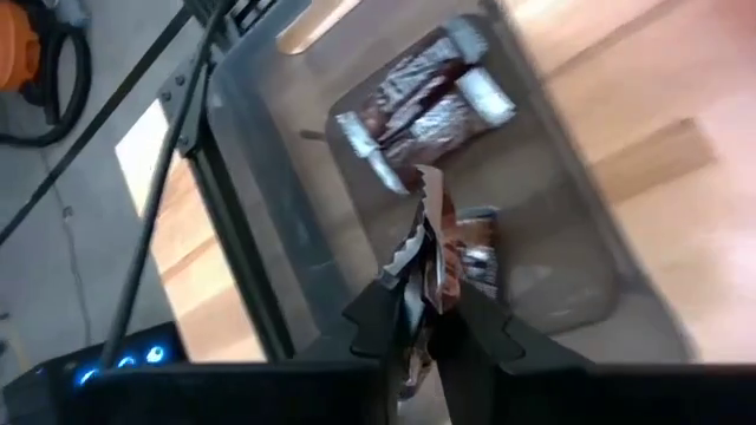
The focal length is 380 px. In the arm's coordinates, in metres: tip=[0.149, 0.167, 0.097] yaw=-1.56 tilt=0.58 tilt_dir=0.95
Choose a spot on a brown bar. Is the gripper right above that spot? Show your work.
Brown bar: pixel (437, 253)
Where the gripper would land: (492, 250)
Offset right in the image: about 0.014 m (measured in the arm's xy plane; from this camera angle, the point appears left of the landing spot)
Offset up in the image: about 0.011 m
Image right, in the arm's axes = (cos(yaw), sin(yaw)) = (cos(-1.56), sin(-1.56)) = (0.011, -1.000)
Image up, in the arm's axes = (-sin(yaw), cos(yaw)) = (1.000, 0.011)
Move = offset right * image right + offset up * image up = 0.014 * (0.011, -1.000) + 0.011 * (1.000, 0.011) = (0.011, -0.014) m
New position = tip + move = (0.149, 0.167) + (0.011, -0.014) = (0.160, 0.153) m
Distance to move = sqrt(0.011^2 + (-0.014)^2) = 0.018 m
Lined up (within 0.02 m)? 0.018 < 0.02, so yes
